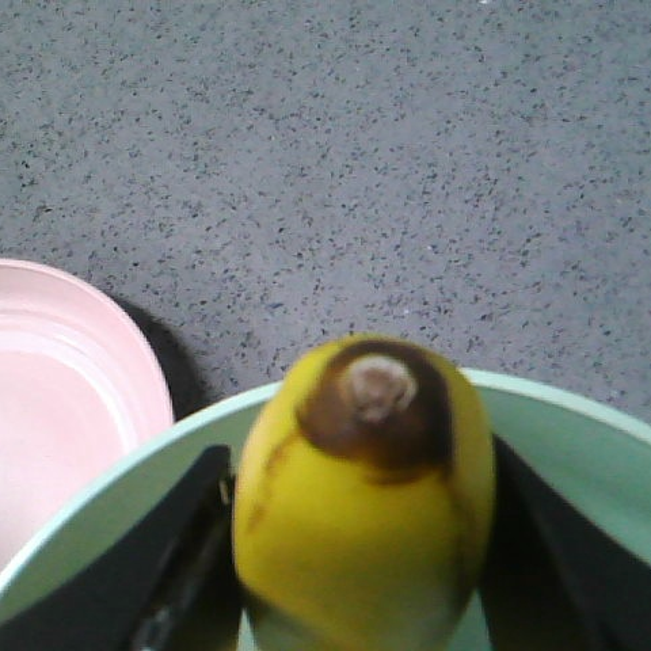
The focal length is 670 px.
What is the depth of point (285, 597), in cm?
8.1
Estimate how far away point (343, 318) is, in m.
0.27
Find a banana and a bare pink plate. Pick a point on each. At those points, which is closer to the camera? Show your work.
Banana: pixel (365, 491), depth ≈ 7.7 cm
Bare pink plate: pixel (40, 383), depth ≈ 27.0 cm
Depths: 7.7 < 27.0
Answer: banana
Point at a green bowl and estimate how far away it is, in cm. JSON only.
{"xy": [648, 491], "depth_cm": 14.7}
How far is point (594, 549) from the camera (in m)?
0.08
